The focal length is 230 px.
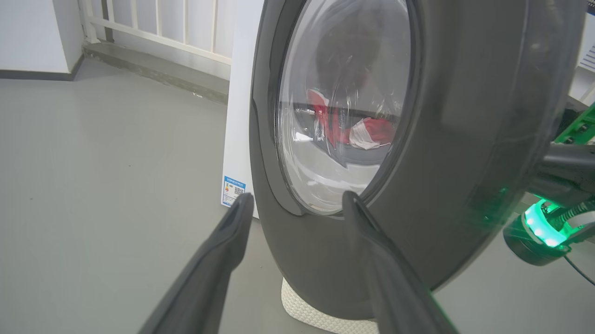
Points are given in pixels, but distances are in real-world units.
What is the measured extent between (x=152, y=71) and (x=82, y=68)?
0.484m

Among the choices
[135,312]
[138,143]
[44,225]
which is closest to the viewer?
[135,312]

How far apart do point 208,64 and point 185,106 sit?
1.157 feet

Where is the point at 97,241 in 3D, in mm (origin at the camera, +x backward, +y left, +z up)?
(-544, 495, -199)

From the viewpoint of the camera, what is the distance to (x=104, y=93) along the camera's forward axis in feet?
3.935

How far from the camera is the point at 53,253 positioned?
1.605ft

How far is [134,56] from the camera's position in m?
1.450

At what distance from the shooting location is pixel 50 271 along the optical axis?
0.459m

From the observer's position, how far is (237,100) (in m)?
0.516

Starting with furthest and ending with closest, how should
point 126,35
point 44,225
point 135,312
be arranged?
point 126,35 → point 44,225 → point 135,312

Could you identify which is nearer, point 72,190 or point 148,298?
point 148,298

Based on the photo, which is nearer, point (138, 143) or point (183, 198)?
point (183, 198)

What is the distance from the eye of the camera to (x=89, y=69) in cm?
140.1

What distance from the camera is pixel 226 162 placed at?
61.6 centimetres

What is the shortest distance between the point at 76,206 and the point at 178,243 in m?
0.318

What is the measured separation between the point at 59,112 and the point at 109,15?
0.836 metres

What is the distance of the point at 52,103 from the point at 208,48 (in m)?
0.800

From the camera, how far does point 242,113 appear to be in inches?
20.70

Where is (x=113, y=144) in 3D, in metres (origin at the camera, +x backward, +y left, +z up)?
(-0.866, 0.718, 0.070)

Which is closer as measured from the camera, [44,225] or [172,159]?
[44,225]

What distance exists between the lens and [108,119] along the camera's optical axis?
1.000 metres

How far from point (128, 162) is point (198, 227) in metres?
0.408

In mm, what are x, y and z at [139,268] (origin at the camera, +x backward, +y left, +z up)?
(-516, 368, -250)
